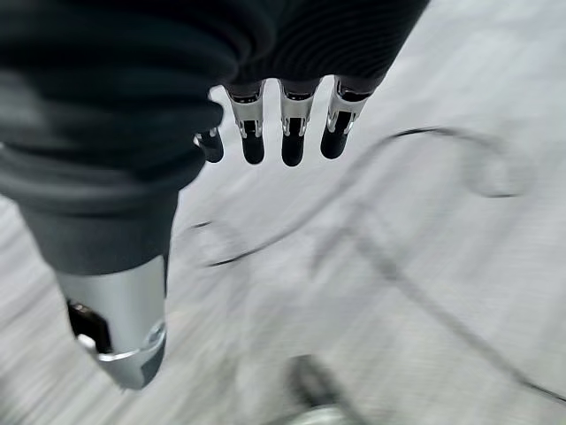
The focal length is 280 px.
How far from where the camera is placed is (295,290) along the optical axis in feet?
1.982

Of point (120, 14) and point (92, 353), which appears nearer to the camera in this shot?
point (120, 14)

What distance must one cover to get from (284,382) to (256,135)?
1.712 feet

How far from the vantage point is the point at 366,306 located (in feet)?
1.854

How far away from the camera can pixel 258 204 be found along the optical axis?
2.294 ft

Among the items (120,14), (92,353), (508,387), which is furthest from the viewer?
(508,387)

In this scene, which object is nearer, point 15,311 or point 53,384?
point 53,384

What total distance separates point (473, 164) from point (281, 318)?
1.810 feet

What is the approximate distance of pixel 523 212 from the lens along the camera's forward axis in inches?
22.51

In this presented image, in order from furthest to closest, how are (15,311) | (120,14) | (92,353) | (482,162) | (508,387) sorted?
(15,311), (482,162), (508,387), (92,353), (120,14)

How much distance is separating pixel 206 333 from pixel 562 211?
78.1cm

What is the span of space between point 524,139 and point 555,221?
20.4 cm

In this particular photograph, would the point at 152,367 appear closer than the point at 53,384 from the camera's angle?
Yes

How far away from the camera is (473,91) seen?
2.302 ft

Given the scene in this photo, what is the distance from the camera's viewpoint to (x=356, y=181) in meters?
0.670

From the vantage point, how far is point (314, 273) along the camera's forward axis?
0.611 meters

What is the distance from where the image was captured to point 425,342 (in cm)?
52.3

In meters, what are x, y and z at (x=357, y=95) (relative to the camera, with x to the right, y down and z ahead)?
(0.037, -0.054, 0.116)

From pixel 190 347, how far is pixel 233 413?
0.156 metres

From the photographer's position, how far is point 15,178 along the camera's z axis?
4.8 centimetres

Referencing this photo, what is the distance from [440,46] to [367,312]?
757 mm

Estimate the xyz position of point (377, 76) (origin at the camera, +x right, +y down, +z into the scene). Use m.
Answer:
(0.036, -0.050, 0.094)

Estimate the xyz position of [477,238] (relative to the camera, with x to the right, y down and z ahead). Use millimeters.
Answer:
(425, 26, 571)
